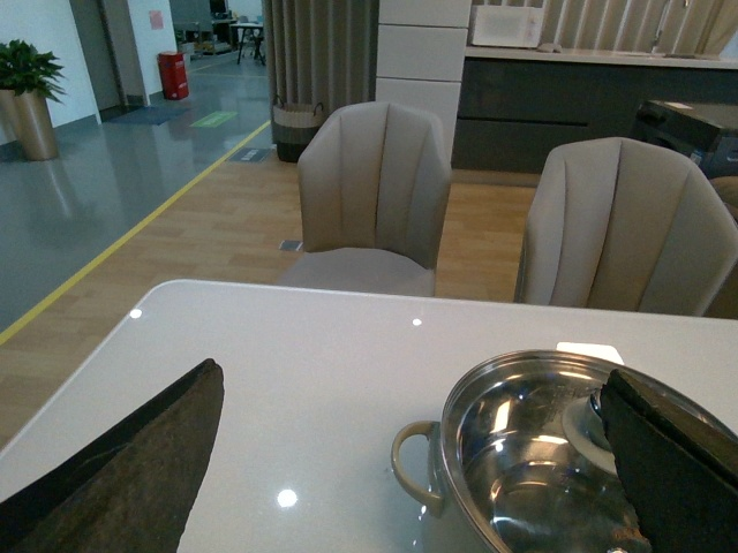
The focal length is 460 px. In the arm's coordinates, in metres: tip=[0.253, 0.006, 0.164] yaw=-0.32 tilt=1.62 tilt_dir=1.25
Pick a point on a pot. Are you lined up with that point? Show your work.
Pot: pixel (461, 403)
Going straight down, the gripper lands: below the image
Error right in the image: about 0.078 m
Error up in the image: about 0.221 m
Image right, in the arm's axes = (cos(yaw), sin(yaw)) = (cos(-0.32), sin(-0.32)) = (0.949, -0.315)
Image up, in the arm's axes = (-sin(yaw), cos(yaw)) = (0.315, 0.949)
Move = error right * image right + error up * image up = 0.078 * (0.949, -0.315) + 0.221 * (0.315, 0.949) = (0.144, 0.185) m
Target = tip + move = (0.253, 0.006) + (0.144, 0.185) = (0.397, 0.191) m
Distance to move = sqrt(0.144^2 + 0.185^2) = 0.234 m
Lined up (within 0.02 m)? 0.234 >= 0.02, so no
